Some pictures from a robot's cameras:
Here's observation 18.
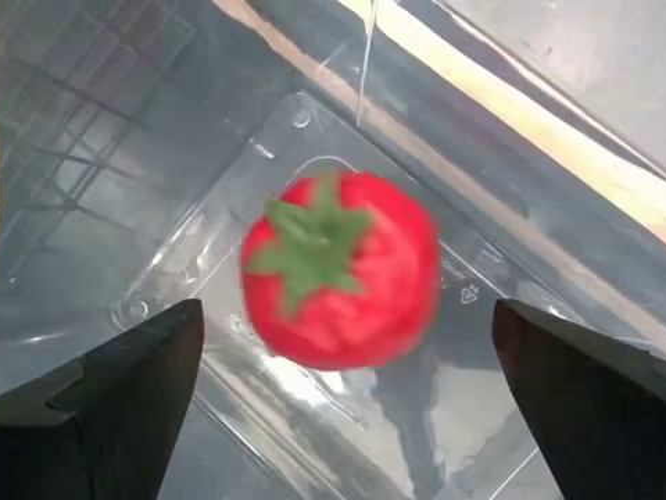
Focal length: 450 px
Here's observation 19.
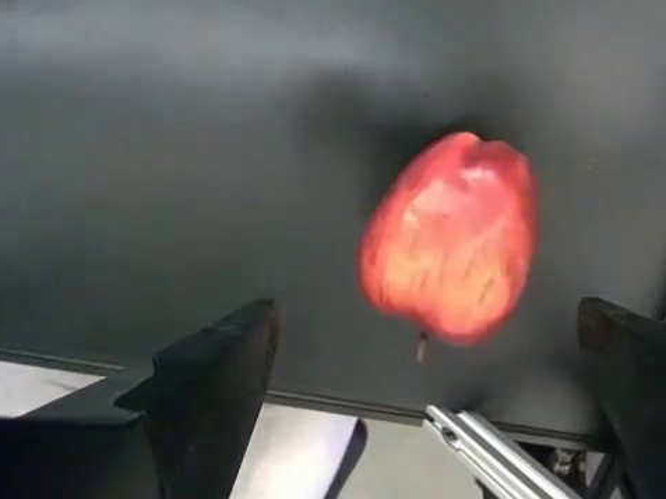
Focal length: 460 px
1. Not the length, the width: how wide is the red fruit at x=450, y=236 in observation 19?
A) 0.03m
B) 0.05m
B
